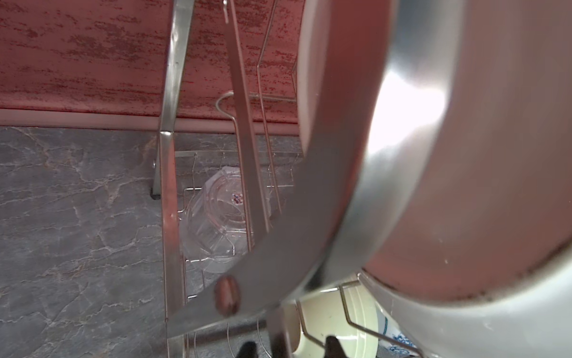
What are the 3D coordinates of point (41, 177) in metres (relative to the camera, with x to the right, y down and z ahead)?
(-0.280, -0.002, 0.371)

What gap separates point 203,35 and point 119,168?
189 mm

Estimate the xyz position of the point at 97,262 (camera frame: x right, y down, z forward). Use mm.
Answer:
(-209, 86, 362)

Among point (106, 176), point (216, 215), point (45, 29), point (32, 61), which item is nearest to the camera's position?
point (216, 215)

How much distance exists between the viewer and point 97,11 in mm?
307

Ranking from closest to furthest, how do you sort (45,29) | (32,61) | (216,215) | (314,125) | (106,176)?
(314,125) < (216,215) < (45,29) < (32,61) < (106,176)

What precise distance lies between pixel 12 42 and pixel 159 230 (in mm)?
233

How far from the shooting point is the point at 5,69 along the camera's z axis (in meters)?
0.349

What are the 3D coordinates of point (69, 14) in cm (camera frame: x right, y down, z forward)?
(-20.5, -14.6, 30.4)

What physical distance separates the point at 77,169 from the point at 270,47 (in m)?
0.271

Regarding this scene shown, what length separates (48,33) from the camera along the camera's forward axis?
31.9cm

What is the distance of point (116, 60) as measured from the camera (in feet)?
1.207

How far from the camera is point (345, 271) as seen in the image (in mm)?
54

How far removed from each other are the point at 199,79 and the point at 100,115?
0.139 meters

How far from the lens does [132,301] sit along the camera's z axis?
36.1 cm

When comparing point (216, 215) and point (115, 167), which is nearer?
point (216, 215)

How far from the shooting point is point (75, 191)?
0.380 meters

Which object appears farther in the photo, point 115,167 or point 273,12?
point 115,167

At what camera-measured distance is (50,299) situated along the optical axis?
0.332m

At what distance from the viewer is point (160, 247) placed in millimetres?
394

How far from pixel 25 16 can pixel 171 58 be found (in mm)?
191

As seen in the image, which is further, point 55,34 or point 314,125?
point 55,34
